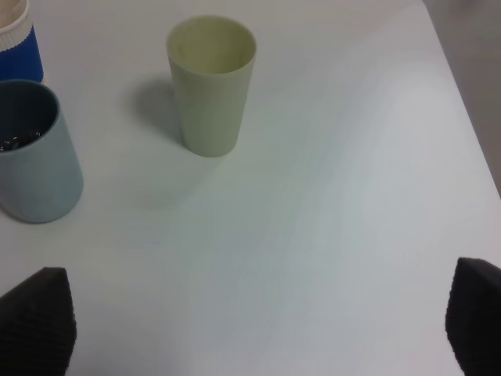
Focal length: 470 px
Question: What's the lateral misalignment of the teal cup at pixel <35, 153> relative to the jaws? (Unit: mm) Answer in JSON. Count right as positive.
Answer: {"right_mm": -147}

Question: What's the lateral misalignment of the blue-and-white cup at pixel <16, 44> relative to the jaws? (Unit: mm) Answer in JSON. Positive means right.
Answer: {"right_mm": -207}

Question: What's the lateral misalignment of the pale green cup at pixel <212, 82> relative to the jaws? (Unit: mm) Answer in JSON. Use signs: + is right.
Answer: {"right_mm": -31}

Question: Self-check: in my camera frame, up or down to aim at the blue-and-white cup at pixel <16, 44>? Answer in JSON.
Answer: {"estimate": "up"}

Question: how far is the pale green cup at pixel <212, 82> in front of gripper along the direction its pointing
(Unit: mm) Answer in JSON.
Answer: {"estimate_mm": 259}

